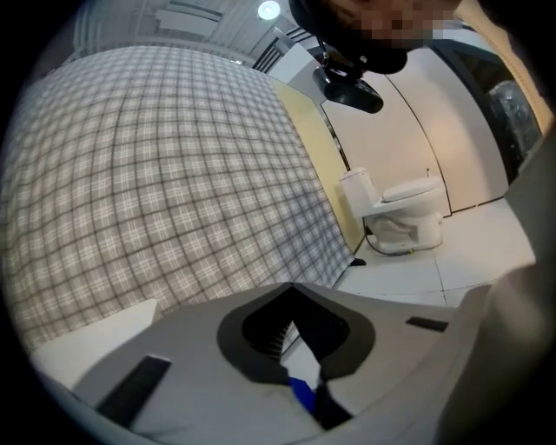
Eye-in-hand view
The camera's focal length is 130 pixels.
<question>Depth of point 241,254 from the viewer?
1: 0.39 m 2: 0.21 m</question>
<answer>1</answer>
<question>How far off is point 199,220 from whoever took this picture?
1: 0.90 m 2: 0.20 m 3: 0.33 m 4: 0.55 m</question>
<answer>3</answer>
<question>Point 295,144 is how far from the camera?
1: 0.73 m 2: 1.35 m 3: 2.51 m</question>
<answer>1</answer>
